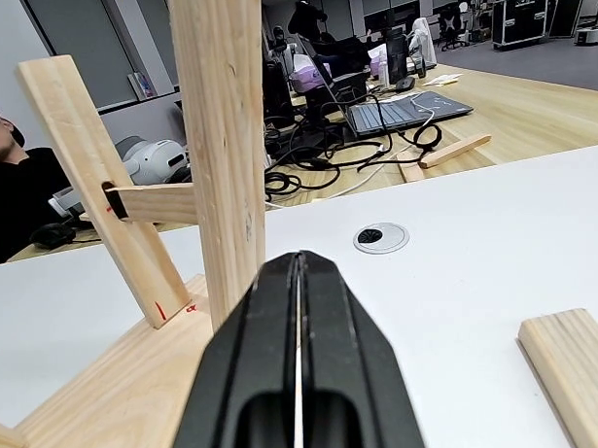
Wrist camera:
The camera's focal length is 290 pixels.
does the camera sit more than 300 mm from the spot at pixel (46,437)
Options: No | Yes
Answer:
No
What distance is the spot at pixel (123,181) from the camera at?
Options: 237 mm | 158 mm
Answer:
237 mm
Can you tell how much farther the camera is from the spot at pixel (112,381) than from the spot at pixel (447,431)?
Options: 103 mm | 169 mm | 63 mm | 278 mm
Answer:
63 mm
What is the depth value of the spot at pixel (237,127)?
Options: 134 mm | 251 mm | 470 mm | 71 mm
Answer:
134 mm
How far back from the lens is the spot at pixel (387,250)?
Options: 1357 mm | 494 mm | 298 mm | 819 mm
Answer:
298 mm
